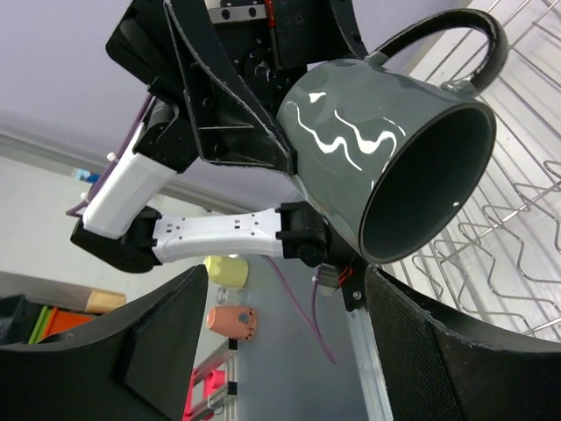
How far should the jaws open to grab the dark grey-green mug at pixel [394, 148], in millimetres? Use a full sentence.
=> Width-wise, the dark grey-green mug at pixel [394, 148] comes in at 97 mm.
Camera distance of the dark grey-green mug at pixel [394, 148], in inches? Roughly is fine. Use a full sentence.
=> The range from the camera to the dark grey-green mug at pixel [394, 148] is 5 in.
